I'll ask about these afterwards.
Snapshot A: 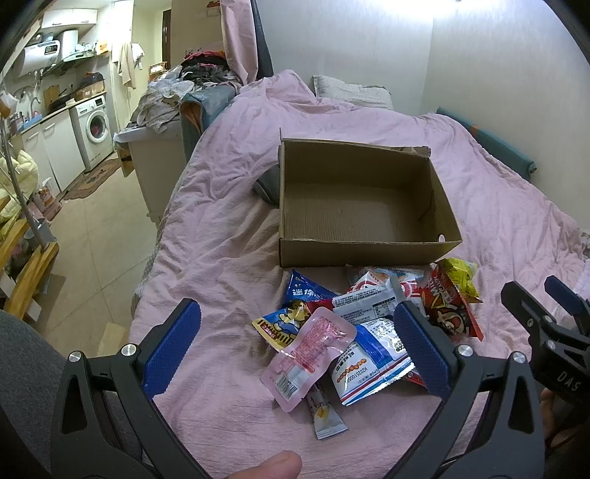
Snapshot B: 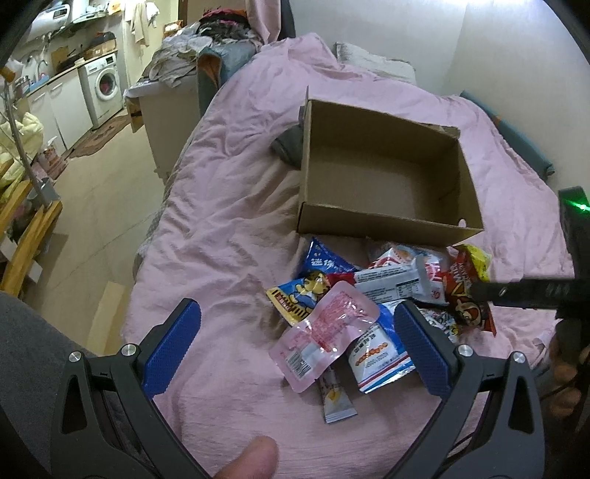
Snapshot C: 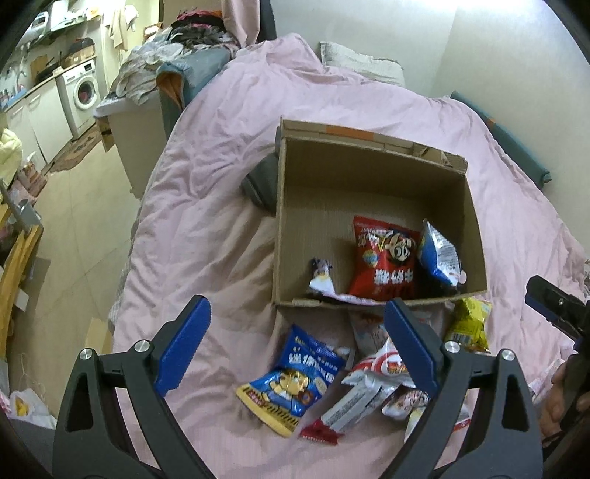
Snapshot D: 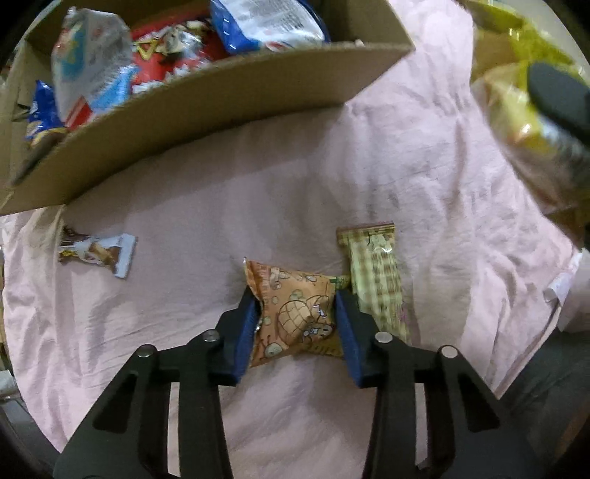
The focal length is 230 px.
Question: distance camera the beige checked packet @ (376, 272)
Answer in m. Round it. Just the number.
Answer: 0.11

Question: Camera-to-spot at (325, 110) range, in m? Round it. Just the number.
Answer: 0.15

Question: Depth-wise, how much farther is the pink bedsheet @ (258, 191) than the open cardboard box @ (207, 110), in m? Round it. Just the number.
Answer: 0.04

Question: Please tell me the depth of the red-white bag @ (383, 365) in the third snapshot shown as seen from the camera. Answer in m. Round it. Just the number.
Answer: 0.18

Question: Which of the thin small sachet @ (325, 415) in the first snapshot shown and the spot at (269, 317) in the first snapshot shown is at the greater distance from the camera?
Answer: spot at (269, 317) in the first snapshot shown

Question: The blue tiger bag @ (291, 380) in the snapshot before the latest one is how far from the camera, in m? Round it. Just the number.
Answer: 0.19

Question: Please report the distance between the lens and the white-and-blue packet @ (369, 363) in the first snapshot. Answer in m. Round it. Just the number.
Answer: 0.16

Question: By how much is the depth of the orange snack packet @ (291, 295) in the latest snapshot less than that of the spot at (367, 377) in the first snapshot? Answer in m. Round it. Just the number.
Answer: 0.05

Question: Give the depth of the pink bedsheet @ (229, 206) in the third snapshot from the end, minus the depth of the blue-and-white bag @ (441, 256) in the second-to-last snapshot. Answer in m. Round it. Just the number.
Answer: 0.06

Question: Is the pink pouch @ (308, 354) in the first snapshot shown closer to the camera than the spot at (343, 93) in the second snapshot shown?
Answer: yes

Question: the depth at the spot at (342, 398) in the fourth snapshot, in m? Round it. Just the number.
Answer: 0.11

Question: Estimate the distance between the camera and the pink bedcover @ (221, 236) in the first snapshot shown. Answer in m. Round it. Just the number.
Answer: 0.37

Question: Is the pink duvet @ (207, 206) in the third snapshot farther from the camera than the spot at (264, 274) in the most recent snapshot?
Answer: yes

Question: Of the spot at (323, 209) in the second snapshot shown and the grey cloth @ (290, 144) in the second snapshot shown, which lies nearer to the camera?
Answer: spot at (323, 209) in the second snapshot shown

